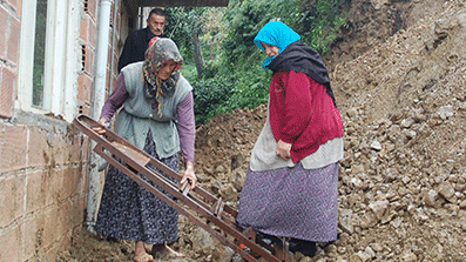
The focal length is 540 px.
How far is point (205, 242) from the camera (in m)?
4.34
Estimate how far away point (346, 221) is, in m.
4.15
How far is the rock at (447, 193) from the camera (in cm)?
394.3
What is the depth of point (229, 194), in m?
5.38
